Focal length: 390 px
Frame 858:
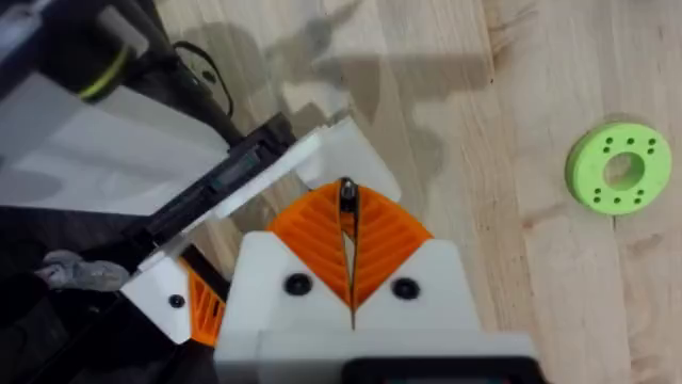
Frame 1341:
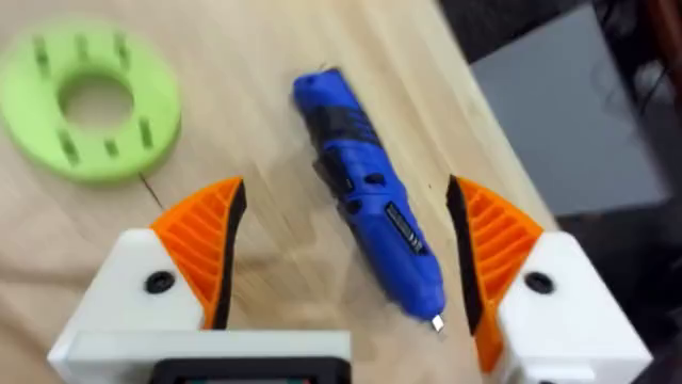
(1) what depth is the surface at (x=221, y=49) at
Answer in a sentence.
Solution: I'd estimate 29.7 centimeters.
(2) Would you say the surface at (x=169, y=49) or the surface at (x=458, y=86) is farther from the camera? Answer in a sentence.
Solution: The surface at (x=458, y=86) is farther.
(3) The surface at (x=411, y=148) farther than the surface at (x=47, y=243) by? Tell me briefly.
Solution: Looks like 14.1 centimeters.
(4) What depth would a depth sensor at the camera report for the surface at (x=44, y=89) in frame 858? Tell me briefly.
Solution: Depth: 10.0 centimeters.
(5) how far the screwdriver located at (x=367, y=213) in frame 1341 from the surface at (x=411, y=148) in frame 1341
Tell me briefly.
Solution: Close to 11.9 centimeters.
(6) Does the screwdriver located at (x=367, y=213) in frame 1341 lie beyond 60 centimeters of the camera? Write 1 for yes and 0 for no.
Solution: 0
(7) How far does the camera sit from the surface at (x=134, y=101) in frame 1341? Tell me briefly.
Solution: Depth: 24.3 centimeters.
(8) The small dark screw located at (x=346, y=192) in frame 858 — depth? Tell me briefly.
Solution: Maybe 17.1 centimeters.
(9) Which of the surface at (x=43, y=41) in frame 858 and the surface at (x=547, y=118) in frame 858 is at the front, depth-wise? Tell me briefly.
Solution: the surface at (x=43, y=41) in frame 858
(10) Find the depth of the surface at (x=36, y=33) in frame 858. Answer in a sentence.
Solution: It's about 8.4 centimeters away.
